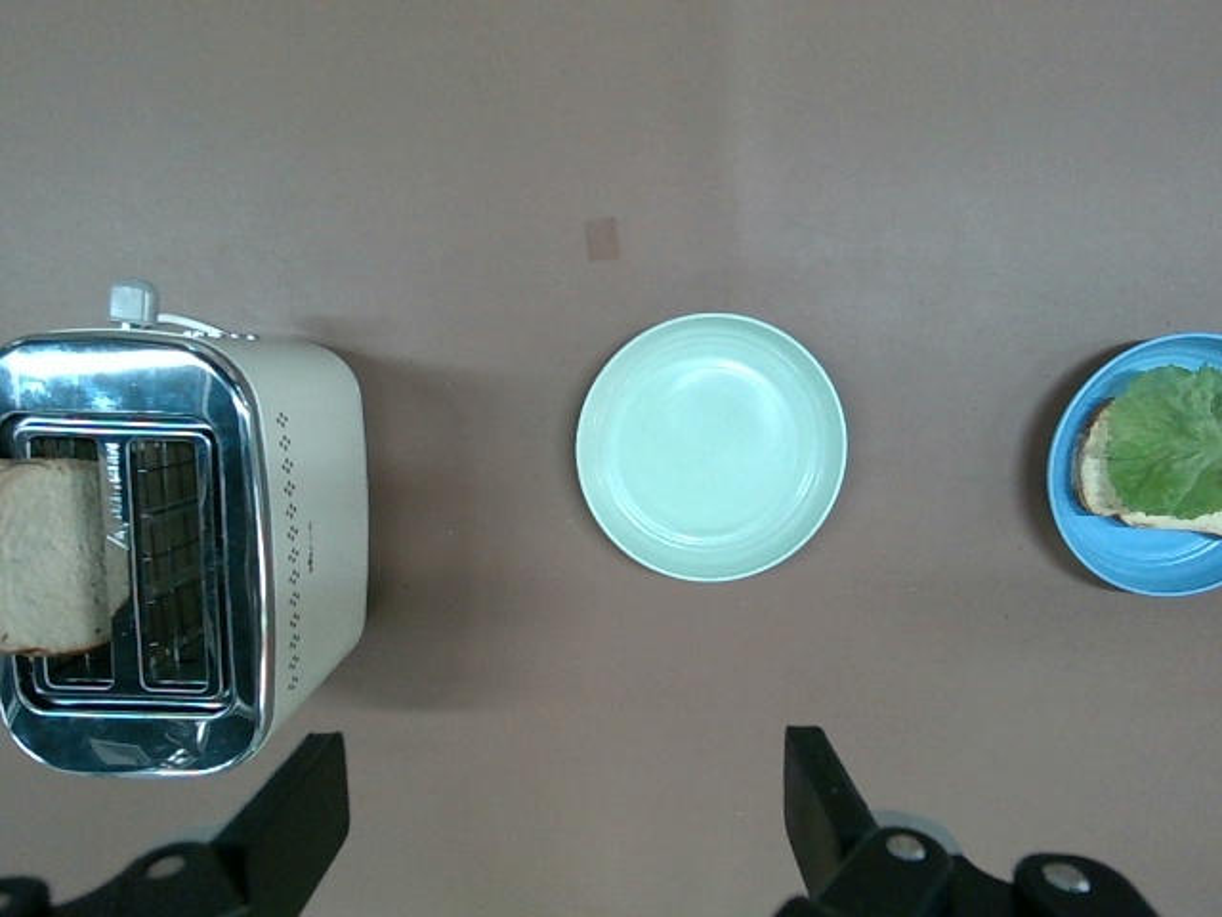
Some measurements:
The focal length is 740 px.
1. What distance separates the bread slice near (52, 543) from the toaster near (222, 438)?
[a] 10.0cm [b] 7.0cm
[a] 10.0cm
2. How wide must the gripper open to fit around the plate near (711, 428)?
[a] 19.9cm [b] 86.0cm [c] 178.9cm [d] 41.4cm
[a] 19.9cm
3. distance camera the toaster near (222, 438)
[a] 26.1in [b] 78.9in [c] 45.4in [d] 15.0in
[d] 15.0in
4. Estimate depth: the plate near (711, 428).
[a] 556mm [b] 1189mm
[a] 556mm
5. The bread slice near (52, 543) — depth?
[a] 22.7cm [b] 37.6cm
[b] 37.6cm
